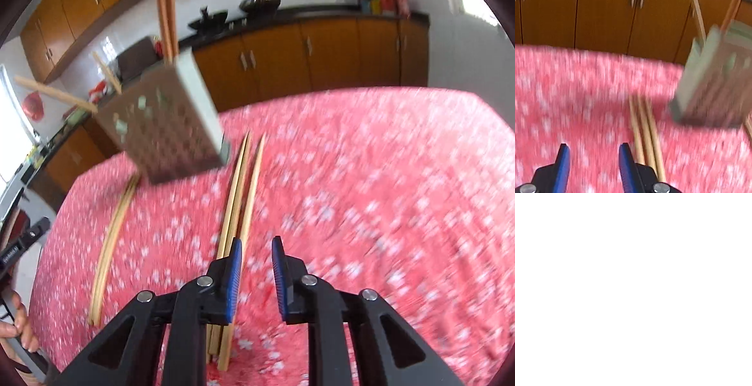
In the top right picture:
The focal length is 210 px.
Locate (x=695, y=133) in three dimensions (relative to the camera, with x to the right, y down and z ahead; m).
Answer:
(0.091, 0.052, 0.290)

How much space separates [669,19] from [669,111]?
1.223m

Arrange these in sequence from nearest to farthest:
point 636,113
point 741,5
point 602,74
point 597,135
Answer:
point 597,135 < point 636,113 < point 602,74 < point 741,5

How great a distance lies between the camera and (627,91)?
32.5 cm

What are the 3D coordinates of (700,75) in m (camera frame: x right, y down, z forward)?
(0.082, -0.025, 0.243)

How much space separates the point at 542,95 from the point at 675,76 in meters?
0.243

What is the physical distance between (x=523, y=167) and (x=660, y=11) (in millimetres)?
1352

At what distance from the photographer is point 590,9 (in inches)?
49.15

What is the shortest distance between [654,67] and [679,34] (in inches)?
46.59

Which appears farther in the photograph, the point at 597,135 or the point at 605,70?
the point at 605,70

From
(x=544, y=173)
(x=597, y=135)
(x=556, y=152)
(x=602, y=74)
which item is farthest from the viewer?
(x=602, y=74)

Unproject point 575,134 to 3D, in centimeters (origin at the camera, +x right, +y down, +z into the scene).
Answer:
(-6.9, 4.6, 23.9)

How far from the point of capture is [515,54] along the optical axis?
33.4cm

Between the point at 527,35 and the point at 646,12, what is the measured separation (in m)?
0.838

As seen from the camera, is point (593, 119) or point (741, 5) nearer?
point (593, 119)

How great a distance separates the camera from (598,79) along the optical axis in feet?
1.085

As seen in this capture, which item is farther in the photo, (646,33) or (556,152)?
(646,33)

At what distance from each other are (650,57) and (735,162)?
136.8cm

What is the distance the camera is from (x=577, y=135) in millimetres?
239

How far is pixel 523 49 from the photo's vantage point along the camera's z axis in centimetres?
35.2

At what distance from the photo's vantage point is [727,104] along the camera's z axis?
27.5cm

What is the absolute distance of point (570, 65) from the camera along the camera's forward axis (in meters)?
0.344

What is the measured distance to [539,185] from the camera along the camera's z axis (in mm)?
76
